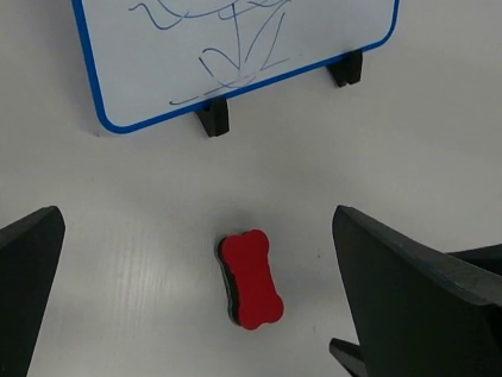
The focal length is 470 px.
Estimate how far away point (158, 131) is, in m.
0.373
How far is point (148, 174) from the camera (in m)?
0.363
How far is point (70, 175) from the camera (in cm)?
34.4
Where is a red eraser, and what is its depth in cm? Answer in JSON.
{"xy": [255, 303], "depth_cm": 35.8}
